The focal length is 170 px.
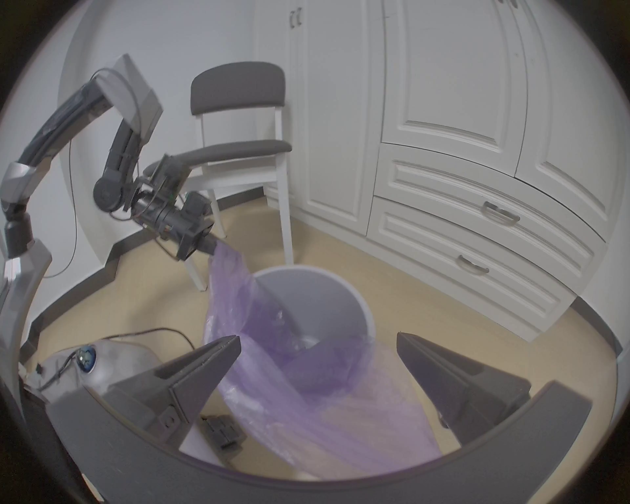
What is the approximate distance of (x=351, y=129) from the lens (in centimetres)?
50.9

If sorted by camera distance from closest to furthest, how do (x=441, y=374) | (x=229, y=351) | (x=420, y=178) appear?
(x=441, y=374) → (x=229, y=351) → (x=420, y=178)

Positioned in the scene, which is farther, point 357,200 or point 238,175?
point 357,200

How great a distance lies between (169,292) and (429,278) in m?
0.982

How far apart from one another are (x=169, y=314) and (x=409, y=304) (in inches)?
31.56

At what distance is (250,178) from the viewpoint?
0.376 metres

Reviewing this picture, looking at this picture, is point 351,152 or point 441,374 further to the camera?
point 351,152

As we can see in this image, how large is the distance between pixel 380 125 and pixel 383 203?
10.30 inches

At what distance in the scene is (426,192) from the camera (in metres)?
0.439

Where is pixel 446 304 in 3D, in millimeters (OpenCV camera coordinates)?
(464, 183, 493)

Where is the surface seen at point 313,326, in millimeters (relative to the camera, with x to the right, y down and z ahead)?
(-2, 168, 368)

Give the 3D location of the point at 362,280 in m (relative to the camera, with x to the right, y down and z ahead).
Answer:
(0.173, 0.100, 0.604)

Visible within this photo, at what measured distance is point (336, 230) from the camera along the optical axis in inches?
31.55

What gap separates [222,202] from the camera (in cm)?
113.5

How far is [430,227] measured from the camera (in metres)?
0.477

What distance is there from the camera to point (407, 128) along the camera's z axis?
1.277 feet

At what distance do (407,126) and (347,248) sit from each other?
527 mm

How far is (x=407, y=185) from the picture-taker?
0.473 m

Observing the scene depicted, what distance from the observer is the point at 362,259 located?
700 millimetres

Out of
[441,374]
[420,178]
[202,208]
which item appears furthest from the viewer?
[420,178]

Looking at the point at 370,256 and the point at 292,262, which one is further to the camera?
the point at 370,256

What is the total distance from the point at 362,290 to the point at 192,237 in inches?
20.09

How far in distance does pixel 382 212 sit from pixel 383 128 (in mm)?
287
